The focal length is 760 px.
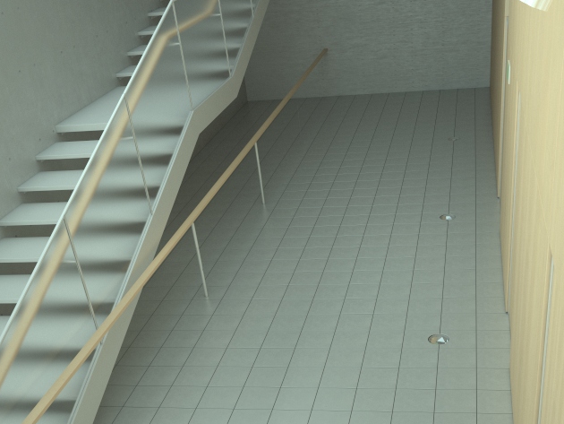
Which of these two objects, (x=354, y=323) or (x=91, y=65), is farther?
(x=91, y=65)

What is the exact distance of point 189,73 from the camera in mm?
8352

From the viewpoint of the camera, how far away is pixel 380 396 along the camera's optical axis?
5.94m

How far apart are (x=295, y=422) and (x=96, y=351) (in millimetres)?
1631

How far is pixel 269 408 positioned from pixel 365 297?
6.65 feet

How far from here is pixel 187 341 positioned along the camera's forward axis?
23.6 ft

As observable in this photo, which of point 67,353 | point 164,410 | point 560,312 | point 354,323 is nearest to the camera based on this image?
point 560,312

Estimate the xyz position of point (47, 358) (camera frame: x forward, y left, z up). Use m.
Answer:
(5.18, 1.60, -0.98)

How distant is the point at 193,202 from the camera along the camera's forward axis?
10.9 metres

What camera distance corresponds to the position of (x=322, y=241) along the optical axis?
9.07 m

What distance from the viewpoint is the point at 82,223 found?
19.2 ft

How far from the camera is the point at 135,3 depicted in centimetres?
1112

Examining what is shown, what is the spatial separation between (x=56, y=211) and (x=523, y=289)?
4.61 m

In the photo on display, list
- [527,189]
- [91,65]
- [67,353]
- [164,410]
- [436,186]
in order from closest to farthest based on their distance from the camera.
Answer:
[527,189] → [67,353] → [164,410] → [91,65] → [436,186]

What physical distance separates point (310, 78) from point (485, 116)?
391 cm

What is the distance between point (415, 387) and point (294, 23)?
10.6m

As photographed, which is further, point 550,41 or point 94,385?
point 94,385

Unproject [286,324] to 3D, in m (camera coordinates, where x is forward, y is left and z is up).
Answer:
(7.26, -0.04, -1.06)

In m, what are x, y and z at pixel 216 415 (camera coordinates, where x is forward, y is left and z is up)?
(5.96, 0.54, -1.61)

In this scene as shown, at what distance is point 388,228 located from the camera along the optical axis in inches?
363

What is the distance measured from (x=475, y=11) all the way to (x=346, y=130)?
11.4 ft

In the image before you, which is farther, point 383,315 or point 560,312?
point 383,315

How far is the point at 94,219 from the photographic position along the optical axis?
19.8 feet
